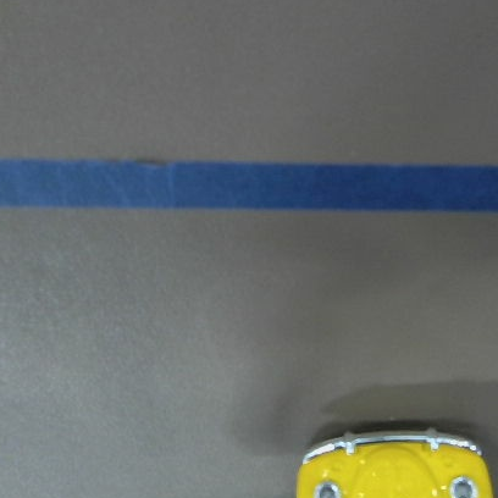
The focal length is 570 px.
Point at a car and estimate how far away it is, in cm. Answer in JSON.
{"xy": [409, 481], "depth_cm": 13.4}
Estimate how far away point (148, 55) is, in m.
0.099
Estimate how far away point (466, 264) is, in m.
0.122
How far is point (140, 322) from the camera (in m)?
0.128
